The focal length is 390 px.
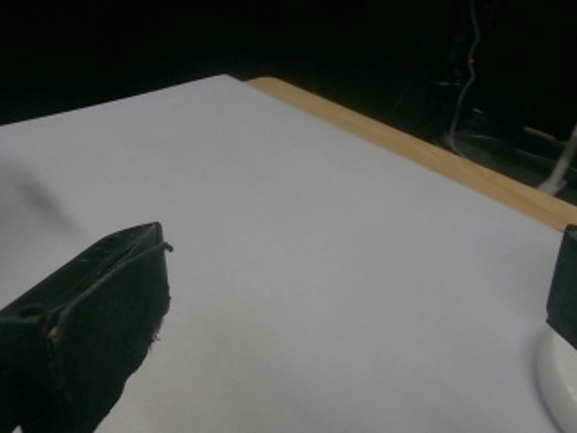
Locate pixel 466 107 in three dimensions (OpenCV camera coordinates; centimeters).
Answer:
(89.2, -54.7, 189.8)

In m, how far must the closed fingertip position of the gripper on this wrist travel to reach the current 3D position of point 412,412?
0.170

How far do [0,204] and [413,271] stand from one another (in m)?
0.374

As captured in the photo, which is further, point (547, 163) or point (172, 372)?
point (547, 163)

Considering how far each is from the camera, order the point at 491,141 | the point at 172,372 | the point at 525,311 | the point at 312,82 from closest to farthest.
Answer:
the point at 172,372 → the point at 525,311 → the point at 312,82 → the point at 491,141

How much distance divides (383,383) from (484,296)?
11.8cm

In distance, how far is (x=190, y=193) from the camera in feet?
1.304

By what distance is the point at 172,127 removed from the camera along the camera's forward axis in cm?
51.0

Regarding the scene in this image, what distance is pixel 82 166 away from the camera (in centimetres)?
43.1

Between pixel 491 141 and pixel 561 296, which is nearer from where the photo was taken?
pixel 561 296

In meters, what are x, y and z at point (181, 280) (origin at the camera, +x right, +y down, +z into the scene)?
(-0.081, 0.049, 0.306)

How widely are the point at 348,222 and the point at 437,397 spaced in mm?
174

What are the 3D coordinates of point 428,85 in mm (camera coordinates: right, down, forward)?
(642, -599, 1749)

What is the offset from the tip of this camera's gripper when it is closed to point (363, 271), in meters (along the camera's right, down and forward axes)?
(0.045, 0.039, 0.206)

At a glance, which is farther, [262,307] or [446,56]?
[446,56]

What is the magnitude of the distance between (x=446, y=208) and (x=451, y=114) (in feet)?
5.748

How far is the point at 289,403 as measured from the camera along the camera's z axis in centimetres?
23.2

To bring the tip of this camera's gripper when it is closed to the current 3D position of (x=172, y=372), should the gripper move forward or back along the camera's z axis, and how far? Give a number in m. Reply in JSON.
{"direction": "forward", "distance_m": 0.136}

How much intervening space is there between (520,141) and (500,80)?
1.003ft

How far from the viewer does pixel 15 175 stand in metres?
0.412

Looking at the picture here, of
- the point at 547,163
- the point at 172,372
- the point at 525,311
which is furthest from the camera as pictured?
the point at 547,163

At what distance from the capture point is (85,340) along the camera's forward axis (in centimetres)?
6.3

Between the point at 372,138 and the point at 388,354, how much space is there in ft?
1.164

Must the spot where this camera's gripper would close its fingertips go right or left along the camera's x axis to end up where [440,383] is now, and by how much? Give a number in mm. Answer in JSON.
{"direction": "right", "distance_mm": 80}

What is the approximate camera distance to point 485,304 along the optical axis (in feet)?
0.959

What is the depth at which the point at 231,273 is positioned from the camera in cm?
31.4

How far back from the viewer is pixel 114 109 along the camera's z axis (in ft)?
1.804
